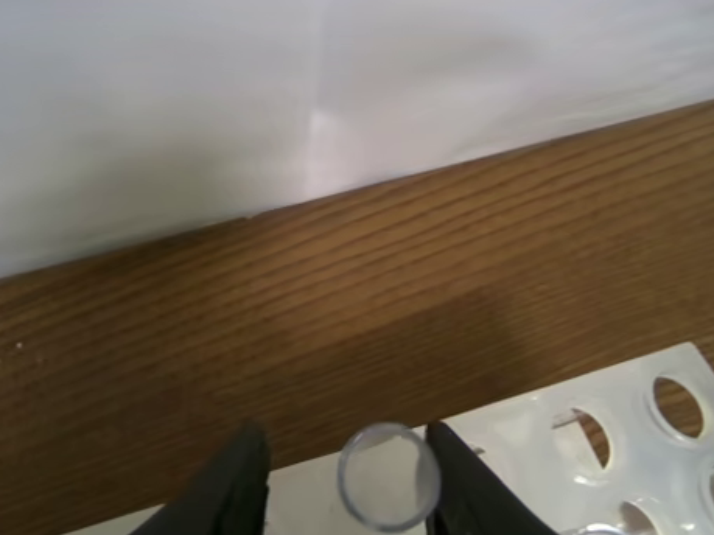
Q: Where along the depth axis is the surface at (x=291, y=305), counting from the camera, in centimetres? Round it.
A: Roughly 24 centimetres
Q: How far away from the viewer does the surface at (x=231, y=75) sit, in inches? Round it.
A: Roughly 7 inches
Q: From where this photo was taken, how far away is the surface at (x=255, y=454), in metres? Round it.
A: Roughly 0.09 metres
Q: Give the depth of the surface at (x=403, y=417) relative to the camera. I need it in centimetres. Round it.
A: Roughly 22 centimetres
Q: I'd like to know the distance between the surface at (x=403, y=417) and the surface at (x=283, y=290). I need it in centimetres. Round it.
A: Roughly 8 centimetres
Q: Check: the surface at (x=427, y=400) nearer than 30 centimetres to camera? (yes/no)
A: Yes
